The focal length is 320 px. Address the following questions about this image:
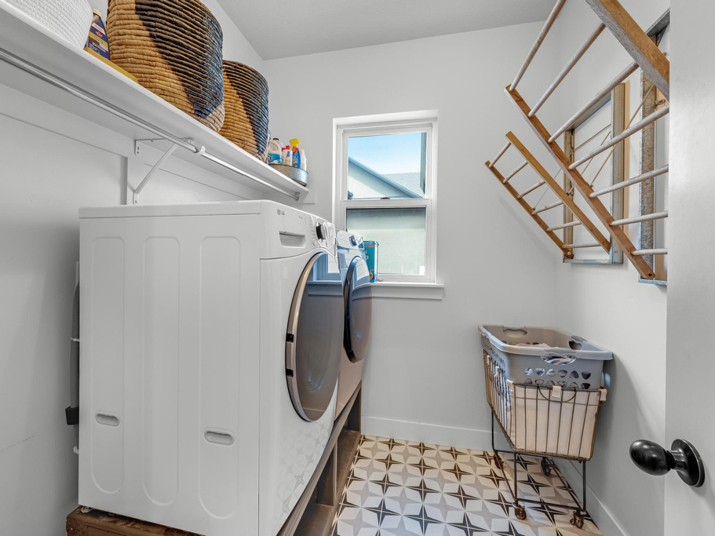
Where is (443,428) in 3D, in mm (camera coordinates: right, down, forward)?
(539, 1019, 2056)

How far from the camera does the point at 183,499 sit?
32.7 inches

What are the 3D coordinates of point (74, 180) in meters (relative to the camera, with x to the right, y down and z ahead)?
(-0.89, -0.27, 0.98)

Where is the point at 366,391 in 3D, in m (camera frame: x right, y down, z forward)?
(0.06, 0.84, 2.17)

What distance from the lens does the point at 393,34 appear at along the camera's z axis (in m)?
2.03

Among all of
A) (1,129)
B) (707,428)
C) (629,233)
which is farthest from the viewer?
(629,233)

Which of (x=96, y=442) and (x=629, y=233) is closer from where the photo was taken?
(x=96, y=442)

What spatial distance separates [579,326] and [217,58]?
2001mm

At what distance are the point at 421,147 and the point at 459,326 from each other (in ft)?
4.10

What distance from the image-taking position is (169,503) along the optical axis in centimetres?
84

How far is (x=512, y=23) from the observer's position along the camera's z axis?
1941mm

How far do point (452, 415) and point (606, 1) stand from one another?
6.62 ft

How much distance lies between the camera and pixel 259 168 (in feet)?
5.08

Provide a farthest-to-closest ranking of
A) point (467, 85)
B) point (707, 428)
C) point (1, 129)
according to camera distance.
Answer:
point (467, 85) > point (1, 129) > point (707, 428)

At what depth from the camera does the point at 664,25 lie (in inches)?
43.2

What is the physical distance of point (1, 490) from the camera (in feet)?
2.64

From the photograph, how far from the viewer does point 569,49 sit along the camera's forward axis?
5.83 ft

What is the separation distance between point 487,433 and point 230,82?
7.75 ft

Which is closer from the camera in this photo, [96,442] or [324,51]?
[96,442]

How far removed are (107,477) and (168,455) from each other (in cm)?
21

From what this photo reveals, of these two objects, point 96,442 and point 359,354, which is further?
point 359,354

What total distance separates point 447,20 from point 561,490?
2647 millimetres

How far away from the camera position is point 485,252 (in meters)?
2.03
